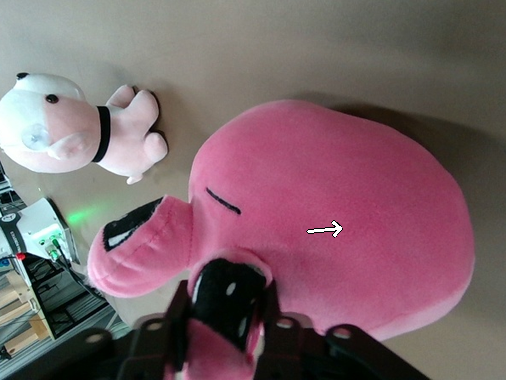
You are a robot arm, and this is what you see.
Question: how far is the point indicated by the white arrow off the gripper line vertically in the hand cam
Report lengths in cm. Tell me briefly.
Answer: A correction of 3.7 centimeters up.

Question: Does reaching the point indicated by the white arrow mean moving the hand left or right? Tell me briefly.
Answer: From what I can see, right.

